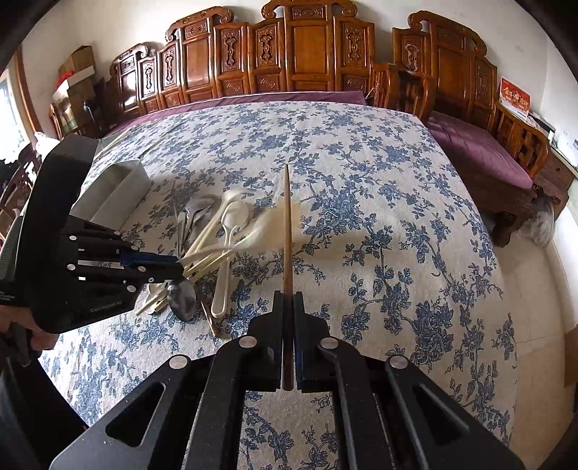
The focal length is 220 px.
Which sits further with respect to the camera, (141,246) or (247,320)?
(141,246)

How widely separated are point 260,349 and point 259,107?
63.6 centimetres

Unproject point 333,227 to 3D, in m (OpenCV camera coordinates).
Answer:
(0.052, -0.018, 0.247)

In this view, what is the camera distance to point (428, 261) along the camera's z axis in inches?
8.23

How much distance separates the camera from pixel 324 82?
0.96 m

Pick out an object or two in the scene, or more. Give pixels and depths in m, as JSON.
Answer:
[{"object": "floral tablecloth", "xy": [379, 203], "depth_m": 0.268}, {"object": "brown chopstick", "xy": [287, 231], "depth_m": 0.176}]

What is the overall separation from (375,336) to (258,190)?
0.23 m

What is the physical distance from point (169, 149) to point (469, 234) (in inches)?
23.21

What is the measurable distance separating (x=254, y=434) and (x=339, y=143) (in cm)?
43.0

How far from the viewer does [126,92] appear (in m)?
1.13

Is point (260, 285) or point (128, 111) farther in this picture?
point (128, 111)

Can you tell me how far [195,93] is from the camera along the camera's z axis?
3.650ft

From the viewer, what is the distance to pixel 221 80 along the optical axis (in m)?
1.04

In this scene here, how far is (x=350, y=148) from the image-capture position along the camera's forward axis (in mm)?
356

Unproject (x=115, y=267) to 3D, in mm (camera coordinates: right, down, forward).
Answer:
(-232, 31, 233)

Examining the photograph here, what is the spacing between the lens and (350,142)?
37.2 centimetres

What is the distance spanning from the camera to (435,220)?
0.24 metres

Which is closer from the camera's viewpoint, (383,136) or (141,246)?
(141,246)
